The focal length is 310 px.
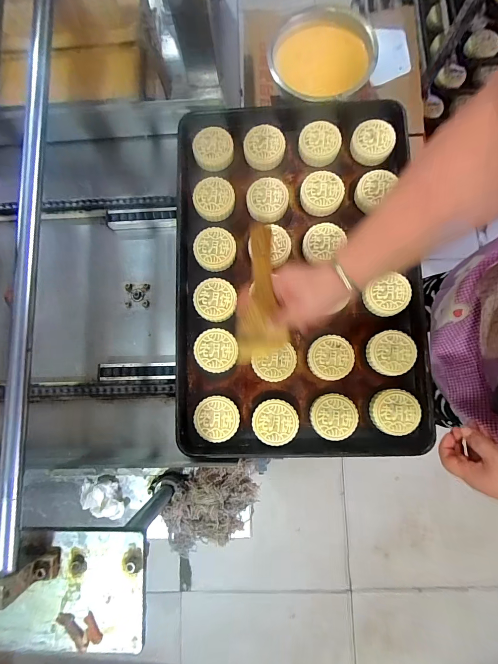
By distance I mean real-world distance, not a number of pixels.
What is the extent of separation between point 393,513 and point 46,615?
1173 mm

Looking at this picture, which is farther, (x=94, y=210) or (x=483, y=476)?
(x=94, y=210)

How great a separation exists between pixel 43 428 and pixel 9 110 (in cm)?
57.7

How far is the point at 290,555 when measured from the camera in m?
1.074

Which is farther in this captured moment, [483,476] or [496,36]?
[496,36]

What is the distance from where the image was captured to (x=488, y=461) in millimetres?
384

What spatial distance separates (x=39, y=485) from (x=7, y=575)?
310mm

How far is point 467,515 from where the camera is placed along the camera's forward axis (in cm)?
111.1

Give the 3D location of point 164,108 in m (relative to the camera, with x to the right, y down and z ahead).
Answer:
(-0.152, -0.397, 0.563)

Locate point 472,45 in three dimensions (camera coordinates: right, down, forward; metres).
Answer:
(0.528, -0.676, 0.768)

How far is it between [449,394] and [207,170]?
630 millimetres

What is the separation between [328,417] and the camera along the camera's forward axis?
0.479 meters

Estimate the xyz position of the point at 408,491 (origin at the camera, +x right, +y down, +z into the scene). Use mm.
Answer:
(587, 587, 1137)

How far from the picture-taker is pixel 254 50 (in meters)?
0.769

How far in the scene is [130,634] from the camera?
288 millimetres

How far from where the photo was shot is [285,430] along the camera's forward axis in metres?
0.478

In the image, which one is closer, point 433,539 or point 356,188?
point 356,188

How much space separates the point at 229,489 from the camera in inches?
19.51

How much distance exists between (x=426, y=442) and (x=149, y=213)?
601 mm

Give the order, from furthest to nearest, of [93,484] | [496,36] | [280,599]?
[280,599] → [496,36] → [93,484]

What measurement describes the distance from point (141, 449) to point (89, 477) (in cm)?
9.4

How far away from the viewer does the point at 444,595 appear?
107.7 centimetres

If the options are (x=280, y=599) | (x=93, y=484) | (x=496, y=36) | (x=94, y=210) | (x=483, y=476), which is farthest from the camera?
(x=280, y=599)
